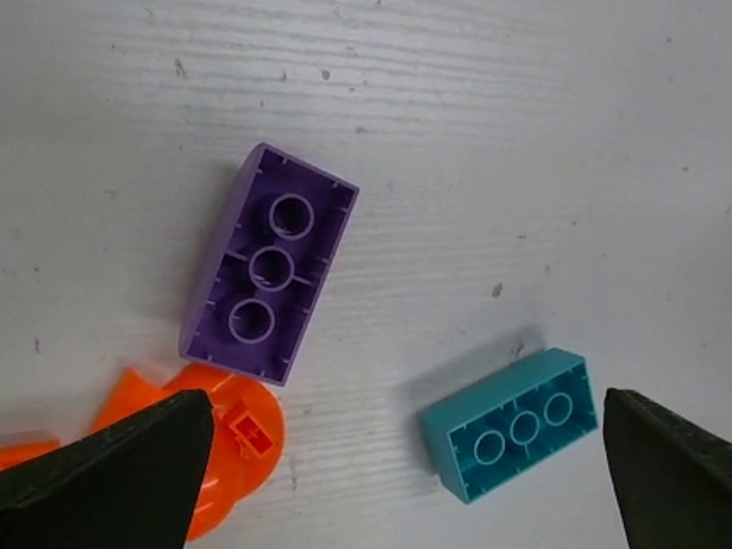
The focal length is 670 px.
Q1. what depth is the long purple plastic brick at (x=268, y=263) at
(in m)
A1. 0.199

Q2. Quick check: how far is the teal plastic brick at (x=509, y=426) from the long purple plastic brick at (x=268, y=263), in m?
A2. 0.105

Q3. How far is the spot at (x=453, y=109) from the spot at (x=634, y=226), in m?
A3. 0.098

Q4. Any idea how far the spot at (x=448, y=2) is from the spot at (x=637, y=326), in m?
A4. 0.154

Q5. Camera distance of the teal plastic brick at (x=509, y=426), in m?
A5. 0.234

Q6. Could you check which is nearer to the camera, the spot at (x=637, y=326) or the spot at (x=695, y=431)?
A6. spot at (x=695, y=431)

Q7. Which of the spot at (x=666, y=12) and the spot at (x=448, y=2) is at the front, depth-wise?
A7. spot at (x=448, y=2)

